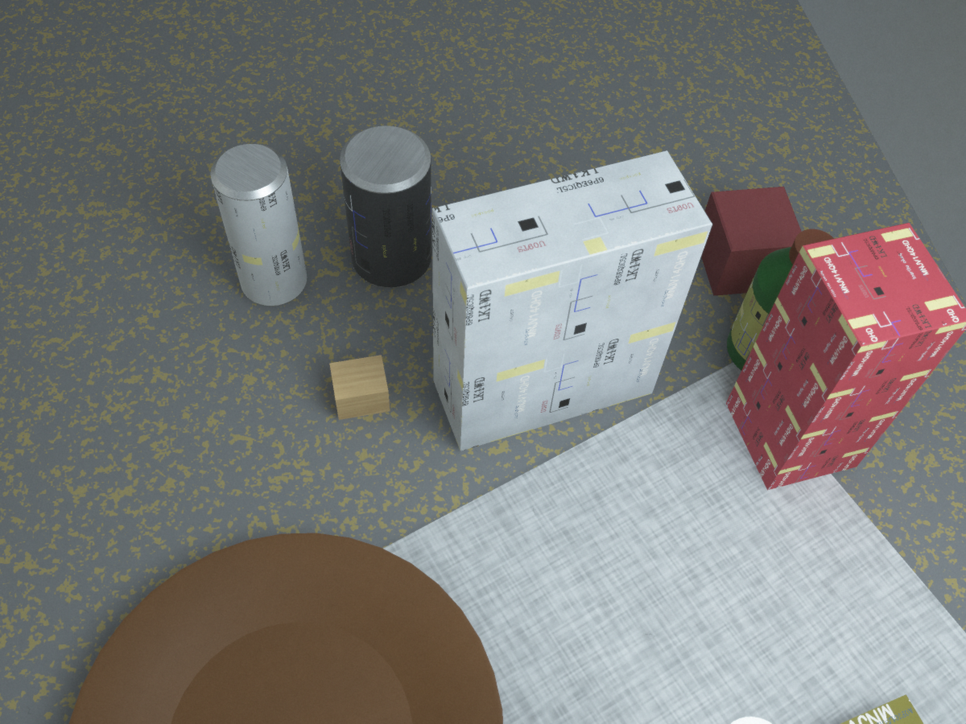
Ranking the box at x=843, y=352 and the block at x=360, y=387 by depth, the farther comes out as the block.
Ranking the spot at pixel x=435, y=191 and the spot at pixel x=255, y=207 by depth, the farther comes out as the spot at pixel x=435, y=191.
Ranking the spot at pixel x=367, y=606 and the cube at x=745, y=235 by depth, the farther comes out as the cube at x=745, y=235.
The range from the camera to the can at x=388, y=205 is twenty-nine inches.
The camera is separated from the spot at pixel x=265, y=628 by twenty-six inches.
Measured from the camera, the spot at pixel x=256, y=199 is twenty-seven inches away.
